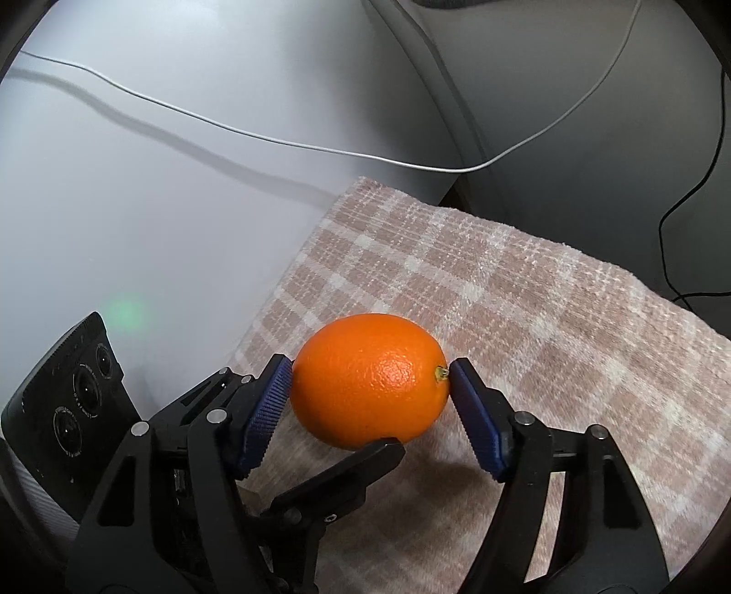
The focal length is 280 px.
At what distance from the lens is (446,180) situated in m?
0.355

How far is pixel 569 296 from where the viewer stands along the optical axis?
11.9cm

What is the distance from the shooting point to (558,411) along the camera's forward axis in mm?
100

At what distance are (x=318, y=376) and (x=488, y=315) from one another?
0.095 m

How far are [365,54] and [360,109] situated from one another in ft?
0.202

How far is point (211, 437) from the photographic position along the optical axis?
0.197 feet

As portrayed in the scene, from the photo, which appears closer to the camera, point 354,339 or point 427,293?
point 354,339

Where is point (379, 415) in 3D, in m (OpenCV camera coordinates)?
(0.004, 0.043, 0.090)

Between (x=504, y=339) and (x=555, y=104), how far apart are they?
0.706 feet

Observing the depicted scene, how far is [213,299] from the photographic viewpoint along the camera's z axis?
22.7 centimetres

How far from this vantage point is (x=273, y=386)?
0.093 metres

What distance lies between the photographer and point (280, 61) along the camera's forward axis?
0.166 metres

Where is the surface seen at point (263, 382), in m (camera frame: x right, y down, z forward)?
(-0.037, 0.033, 0.092)

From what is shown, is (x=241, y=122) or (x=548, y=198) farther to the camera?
(x=548, y=198)

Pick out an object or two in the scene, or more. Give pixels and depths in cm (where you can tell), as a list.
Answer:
- pink-and-white checked towel (525, 297): 13.3 cm
- orange (370, 379): 9.2 cm
- white cable (273, 140)

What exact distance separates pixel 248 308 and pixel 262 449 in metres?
0.201

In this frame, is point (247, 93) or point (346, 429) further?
point (247, 93)

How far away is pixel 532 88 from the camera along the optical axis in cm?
17.2
